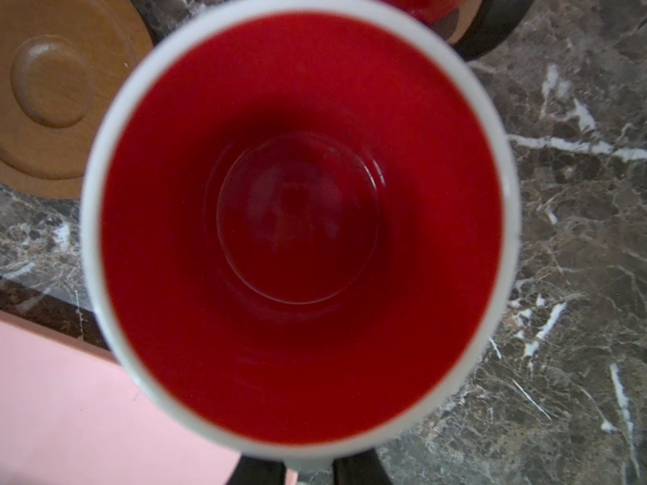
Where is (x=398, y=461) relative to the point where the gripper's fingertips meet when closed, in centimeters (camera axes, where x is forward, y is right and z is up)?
(8.8, 5.5, -8.5)

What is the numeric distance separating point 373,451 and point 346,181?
9.3cm

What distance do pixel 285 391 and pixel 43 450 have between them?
198 mm

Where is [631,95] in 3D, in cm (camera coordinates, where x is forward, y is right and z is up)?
(16.6, 17.7, 8.0)

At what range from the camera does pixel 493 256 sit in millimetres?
58

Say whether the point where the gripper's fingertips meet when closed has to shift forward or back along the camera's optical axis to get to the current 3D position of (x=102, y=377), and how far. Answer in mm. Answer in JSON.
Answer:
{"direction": "forward", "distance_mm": 59}

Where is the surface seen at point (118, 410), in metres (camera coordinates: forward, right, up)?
(0.157, -0.124, -0.094)

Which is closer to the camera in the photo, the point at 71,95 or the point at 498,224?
the point at 498,224

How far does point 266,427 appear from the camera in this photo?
60 mm

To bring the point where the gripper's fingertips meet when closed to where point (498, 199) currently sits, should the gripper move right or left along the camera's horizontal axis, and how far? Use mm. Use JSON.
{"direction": "right", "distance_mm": 40}

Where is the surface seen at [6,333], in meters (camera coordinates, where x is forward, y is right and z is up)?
(0.145, -0.181, -0.049)

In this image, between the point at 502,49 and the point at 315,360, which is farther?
the point at 502,49

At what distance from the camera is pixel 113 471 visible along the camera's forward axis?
162mm

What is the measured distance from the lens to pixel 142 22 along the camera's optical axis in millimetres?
127

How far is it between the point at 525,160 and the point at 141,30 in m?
0.216

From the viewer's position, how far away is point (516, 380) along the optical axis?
0.183 m

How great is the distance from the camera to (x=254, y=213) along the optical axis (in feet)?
0.403

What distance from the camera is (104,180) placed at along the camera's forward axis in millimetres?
46

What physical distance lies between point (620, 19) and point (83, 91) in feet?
0.959

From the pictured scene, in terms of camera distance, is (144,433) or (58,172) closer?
(58,172)

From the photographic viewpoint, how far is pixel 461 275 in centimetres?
6.8

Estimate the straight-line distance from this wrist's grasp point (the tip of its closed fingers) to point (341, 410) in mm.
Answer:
33

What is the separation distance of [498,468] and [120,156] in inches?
10.33

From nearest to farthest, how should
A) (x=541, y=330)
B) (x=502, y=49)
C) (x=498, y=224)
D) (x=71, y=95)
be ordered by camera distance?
1. (x=498, y=224)
2. (x=71, y=95)
3. (x=502, y=49)
4. (x=541, y=330)

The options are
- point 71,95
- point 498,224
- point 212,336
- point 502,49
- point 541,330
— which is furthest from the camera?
point 541,330

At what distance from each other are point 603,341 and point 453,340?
0.198 m

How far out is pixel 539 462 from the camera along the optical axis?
19.2cm
